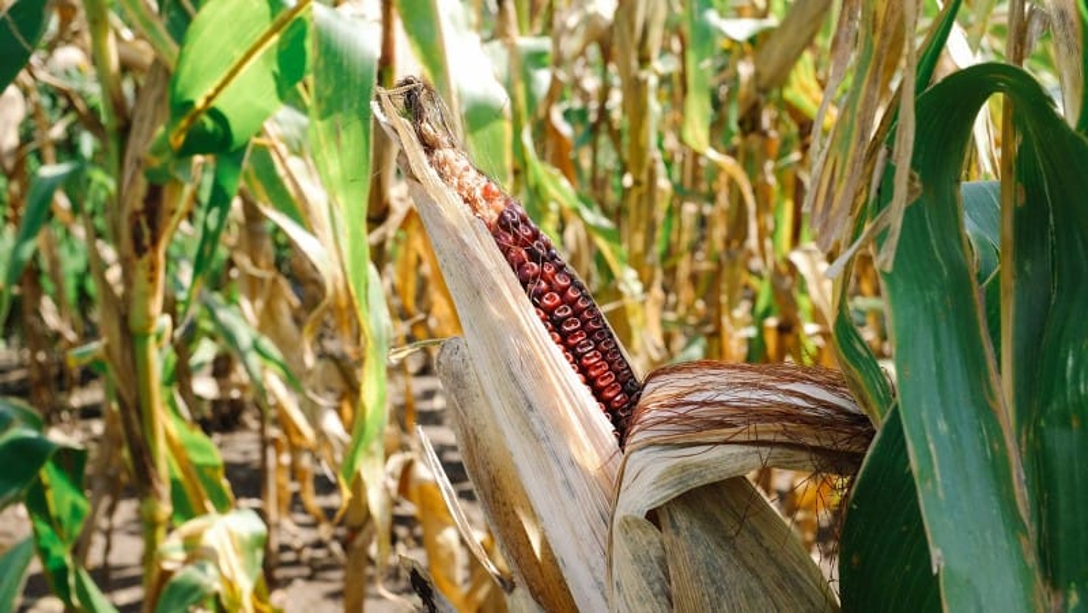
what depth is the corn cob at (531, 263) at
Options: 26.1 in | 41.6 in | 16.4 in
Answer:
26.1 in
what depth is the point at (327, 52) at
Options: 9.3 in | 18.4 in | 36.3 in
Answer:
36.3 in
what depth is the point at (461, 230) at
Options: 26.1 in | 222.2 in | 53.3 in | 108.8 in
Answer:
26.1 in
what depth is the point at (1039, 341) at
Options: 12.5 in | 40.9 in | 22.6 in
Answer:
22.6 in
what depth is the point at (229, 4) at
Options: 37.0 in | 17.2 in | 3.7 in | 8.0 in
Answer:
37.0 in
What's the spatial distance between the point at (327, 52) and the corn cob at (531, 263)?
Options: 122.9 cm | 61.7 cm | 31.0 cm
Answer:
31.0 cm
